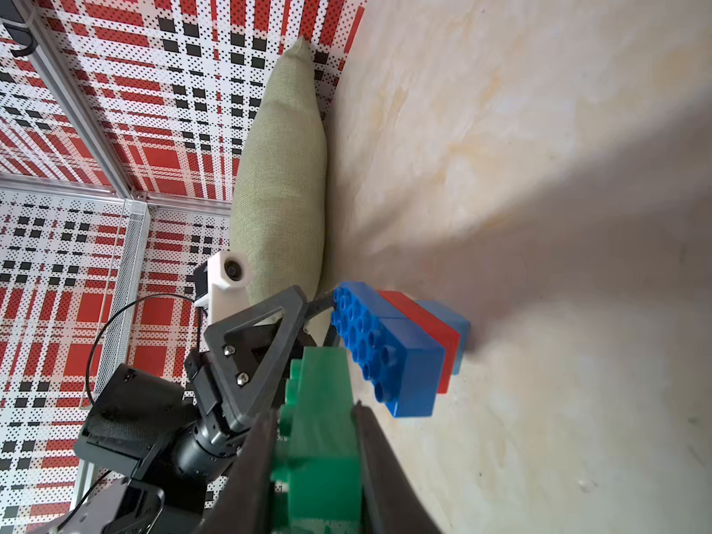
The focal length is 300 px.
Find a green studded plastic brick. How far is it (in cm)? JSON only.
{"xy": [316, 459], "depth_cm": 7.2}
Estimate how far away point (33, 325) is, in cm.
69.8
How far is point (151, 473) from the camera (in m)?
0.253
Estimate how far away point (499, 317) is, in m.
0.154
